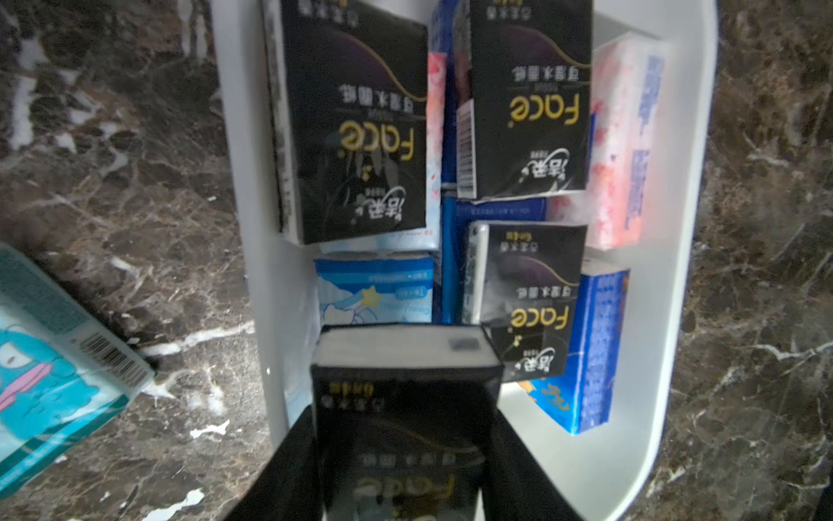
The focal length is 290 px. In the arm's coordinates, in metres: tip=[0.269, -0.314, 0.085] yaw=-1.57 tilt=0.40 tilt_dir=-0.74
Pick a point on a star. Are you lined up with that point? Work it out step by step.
Star: at (371, 298)
Going straight down, the gripper lands at: (409, 418)
Offset right in the image ≈ -0.006 m
Offset up in the image ≈ 0.027 m
Image right, in the arm's axes = (cos(yaw), sin(yaw)) = (cos(-1.57), sin(-1.57)) = (0.001, -1.000)
Image up, in the arm's axes = (-sin(yaw), cos(yaw)) = (1.000, 0.001)
Move = offset right * image right + offset up * image up = -0.006 * (0.001, -1.000) + 0.027 * (1.000, 0.001) = (0.027, 0.006) m
Goal = tip + move = (0.269, -0.314) + (0.027, 0.006) = (0.296, -0.308) m
Distance to move = sqrt(0.027^2 + 0.006^2) = 0.028 m
Lined up (within 0.02 m)? 0.028 >= 0.02, so no
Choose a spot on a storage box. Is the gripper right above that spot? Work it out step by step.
Storage box: at (676, 271)
Going straight down, the gripper lands at: (409, 418)
Offset right in the image ≈ 0.115 m
Offset up in the image ≈ 0.038 m
Image right, in the arm's axes = (cos(yaw), sin(yaw)) = (cos(-1.57), sin(-1.57)) = (0.001, -1.000)
Image up, in the arm's axes = (-sin(yaw), cos(yaw)) = (1.000, 0.001)
Move = offset right * image right + offset up * image up = 0.115 * (0.001, -1.000) + 0.038 * (1.000, 0.001) = (0.038, -0.115) m
Goal = tip + move = (0.269, -0.314) + (0.038, -0.115) = (0.307, -0.429) m
Distance to move = sqrt(0.038^2 + (-0.115)^2) = 0.121 m
Lined up (within 0.02 m)? 0.121 >= 0.02, so no
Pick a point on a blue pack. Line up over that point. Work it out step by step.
Blue pack: at (595, 352)
Going straight down, the gripper lands at: (409, 418)
Offset right in the image ≈ 0.091 m
Offset up in the image ≈ 0.002 m
Image right, in the arm's axes = (cos(yaw), sin(yaw)) = (cos(-1.57), sin(-1.57)) = (0.001, -1.000)
Image up, in the arm's axes = (-sin(yaw), cos(yaw)) = (1.000, 0.001)
Move = offset right * image right + offset up * image up = 0.091 * (0.001, -1.000) + 0.002 * (1.000, 0.001) = (0.002, -0.091) m
Goal = tip + move = (0.269, -0.314) + (0.002, -0.091) = (0.271, -0.405) m
Distance to move = sqrt(0.002^2 + (-0.091)^2) = 0.091 m
Lined up before the move (within 0.02 m)? 0.091 >= 0.02, so no
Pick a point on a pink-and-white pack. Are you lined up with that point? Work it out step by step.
Pink-and-white pack: at (626, 136)
Going straight down, the gripper lands at: (409, 418)
Offset right in the image ≈ 0.092 m
Offset up in the image ≈ 0.089 m
Image right, in the arm's axes = (cos(yaw), sin(yaw)) = (cos(-1.57), sin(-1.57)) = (0.001, -1.000)
Image up, in the arm's axes = (-sin(yaw), cos(yaw)) = (1.000, 0.001)
Move = offset right * image right + offset up * image up = 0.092 * (0.001, -1.000) + 0.089 * (1.000, 0.001) = (0.089, -0.092) m
Goal = tip + move = (0.269, -0.314) + (0.089, -0.092) = (0.358, -0.406) m
Distance to move = sqrt(0.089^2 + (-0.092)^2) = 0.128 m
Lined up (within 0.02 m)? 0.128 >= 0.02, so no
